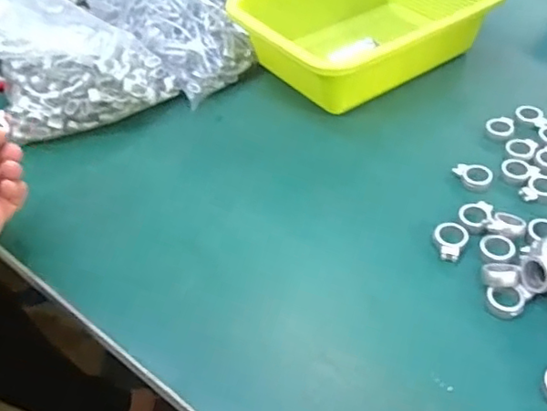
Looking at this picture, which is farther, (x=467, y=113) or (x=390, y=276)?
(x=467, y=113)

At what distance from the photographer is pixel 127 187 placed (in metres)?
0.50

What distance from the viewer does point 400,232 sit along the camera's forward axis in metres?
0.44

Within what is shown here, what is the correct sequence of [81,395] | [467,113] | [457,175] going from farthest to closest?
[81,395] > [467,113] > [457,175]

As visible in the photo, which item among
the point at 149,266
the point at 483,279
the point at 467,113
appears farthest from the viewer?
the point at 467,113

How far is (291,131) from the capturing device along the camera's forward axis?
0.54 m

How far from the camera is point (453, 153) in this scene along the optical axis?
19.70 inches

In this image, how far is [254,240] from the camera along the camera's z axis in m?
0.44

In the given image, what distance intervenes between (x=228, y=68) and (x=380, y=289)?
0.32m

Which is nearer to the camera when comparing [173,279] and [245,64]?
[173,279]

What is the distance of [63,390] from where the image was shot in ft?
3.20

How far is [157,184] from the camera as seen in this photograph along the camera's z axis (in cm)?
49.6

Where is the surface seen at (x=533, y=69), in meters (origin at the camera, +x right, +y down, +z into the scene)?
(0.294, -0.154, 0.606)

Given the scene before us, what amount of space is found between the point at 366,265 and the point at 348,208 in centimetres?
5.7

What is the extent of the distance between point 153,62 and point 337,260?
0.31 meters

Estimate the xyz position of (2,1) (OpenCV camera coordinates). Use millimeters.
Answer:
(-242, -184, 534)

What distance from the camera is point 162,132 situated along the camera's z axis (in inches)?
22.07

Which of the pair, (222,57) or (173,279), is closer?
(173,279)

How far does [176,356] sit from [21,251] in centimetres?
16.2

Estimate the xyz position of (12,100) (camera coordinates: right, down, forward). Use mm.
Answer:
(-246, -100, 564)

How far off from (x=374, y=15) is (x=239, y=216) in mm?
368

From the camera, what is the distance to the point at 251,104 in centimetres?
58.1
